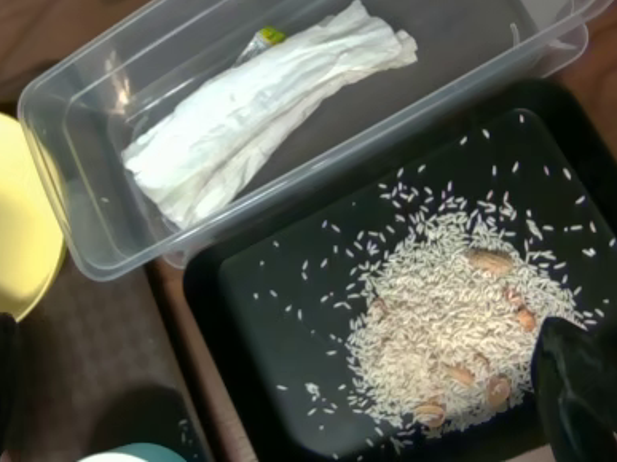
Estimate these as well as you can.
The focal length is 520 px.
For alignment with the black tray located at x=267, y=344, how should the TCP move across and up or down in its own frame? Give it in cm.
left 0.4, then down 19.1

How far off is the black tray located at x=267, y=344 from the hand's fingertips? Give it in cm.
28.4

